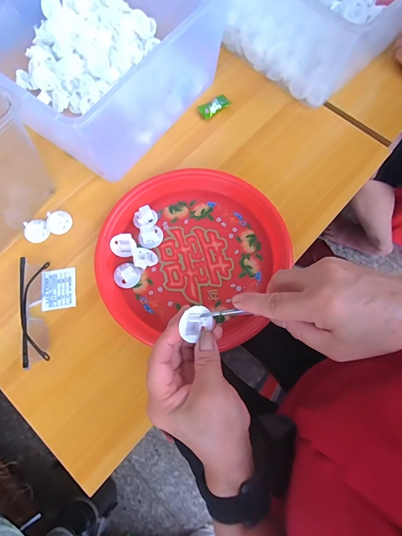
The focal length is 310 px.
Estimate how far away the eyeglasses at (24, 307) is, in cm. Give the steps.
Opposite edges: (24, 256), (23, 369)
Actual span ≈ 13.8 cm
Apparent span = √((24 − 23)² + (369 − 256)²) = 113 px
Depth = focal length × actual span ÷ apparent span = 310 × 13.8 ÷ 113 = 37.9 cm
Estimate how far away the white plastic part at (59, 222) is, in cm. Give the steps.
Opposite edges: (45, 222), (73, 222)
Actual span ≈ 3.7 cm
Apparent span = 73 − 45 = 28 px
Depth = focal length × actual span ÷ apparent span = 310 × 3.7 ÷ 28 = 41.0 cm
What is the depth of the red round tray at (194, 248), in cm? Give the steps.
Opposite edges: (94, 259), (293, 259)
Actual span ≈ 25.3 cm
Apparent span = 293 − 94 = 199 px
Depth = focal length × actual span ÷ apparent span = 310 × 25.3 ÷ 199 = 39.4 cm
